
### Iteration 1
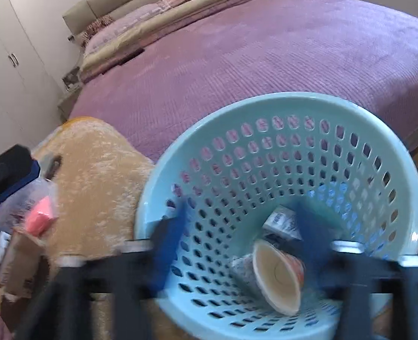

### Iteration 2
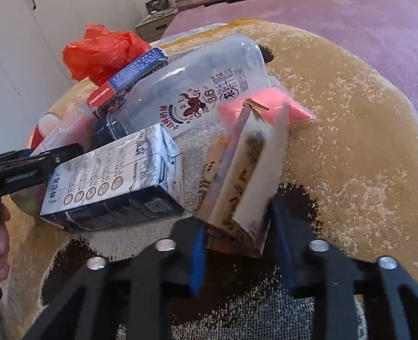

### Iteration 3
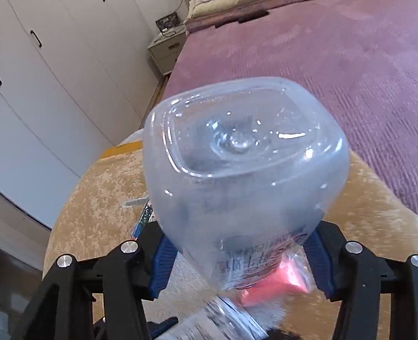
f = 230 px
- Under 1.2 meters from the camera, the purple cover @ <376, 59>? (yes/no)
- yes
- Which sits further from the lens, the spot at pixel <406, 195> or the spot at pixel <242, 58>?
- the spot at pixel <242, 58>
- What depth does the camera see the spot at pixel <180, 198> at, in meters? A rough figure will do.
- 0.08 meters
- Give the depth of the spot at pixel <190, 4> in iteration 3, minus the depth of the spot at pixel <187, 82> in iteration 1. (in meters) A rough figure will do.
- 0.60 meters
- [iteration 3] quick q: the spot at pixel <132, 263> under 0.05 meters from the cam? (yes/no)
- no
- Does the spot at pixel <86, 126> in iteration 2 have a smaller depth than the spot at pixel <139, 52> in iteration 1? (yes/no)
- yes
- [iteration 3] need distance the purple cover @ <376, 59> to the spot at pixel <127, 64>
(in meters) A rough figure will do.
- 1.74 meters
